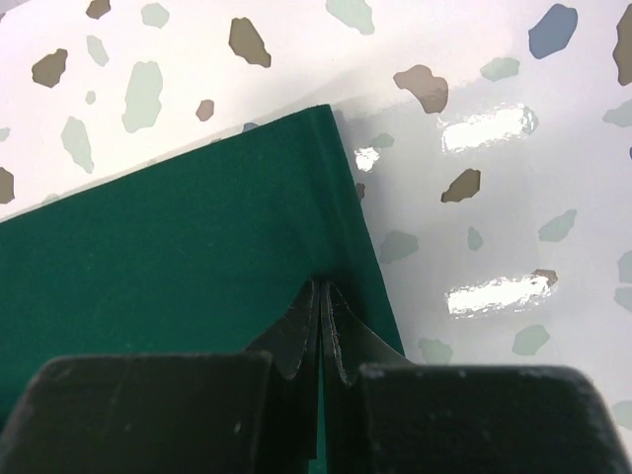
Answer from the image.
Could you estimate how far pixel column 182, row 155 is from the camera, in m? 0.148 m
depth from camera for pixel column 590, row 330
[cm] 14.0 cm
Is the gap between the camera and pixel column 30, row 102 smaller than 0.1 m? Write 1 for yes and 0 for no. 0
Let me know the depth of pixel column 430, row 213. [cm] 14.0 cm
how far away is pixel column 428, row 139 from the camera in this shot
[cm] 13.4 cm
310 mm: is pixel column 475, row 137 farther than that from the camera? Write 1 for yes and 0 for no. 0
